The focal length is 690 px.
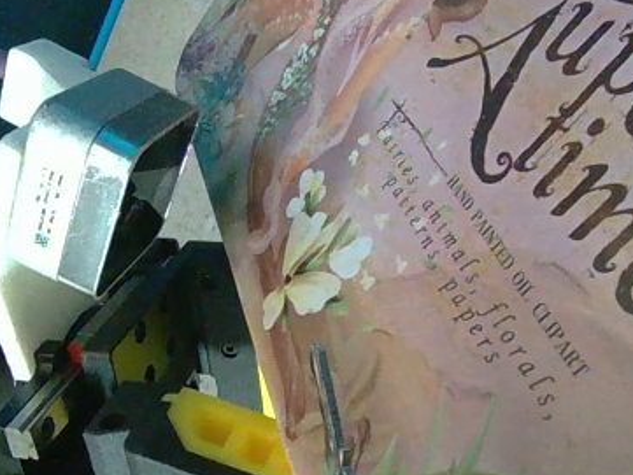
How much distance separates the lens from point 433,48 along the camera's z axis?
0.134m

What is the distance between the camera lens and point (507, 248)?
0.103 m

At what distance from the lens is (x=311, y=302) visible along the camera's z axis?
138mm

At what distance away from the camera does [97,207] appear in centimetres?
14.8

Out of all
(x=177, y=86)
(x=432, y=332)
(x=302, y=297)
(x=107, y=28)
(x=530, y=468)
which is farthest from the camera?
(x=107, y=28)

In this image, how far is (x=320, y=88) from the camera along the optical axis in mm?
162

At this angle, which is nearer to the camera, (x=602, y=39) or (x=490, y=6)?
(x=602, y=39)

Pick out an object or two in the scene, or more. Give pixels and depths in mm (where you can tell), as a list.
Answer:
- pink illustrated tin box (576, 225): 95 mm
- thin dark metal key (334, 433)

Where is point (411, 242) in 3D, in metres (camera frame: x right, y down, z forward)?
(0.017, 0.001, 0.120)

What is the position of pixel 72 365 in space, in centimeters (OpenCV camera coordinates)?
(-6.3, 3.4, 17.9)

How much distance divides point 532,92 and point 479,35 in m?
0.020

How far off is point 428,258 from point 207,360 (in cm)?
13.1

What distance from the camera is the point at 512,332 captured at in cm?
9.7

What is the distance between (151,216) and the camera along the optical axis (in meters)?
0.183

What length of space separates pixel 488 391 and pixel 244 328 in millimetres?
133

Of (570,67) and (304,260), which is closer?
(570,67)

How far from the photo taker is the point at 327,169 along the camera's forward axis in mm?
149

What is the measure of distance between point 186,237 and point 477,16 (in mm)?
290
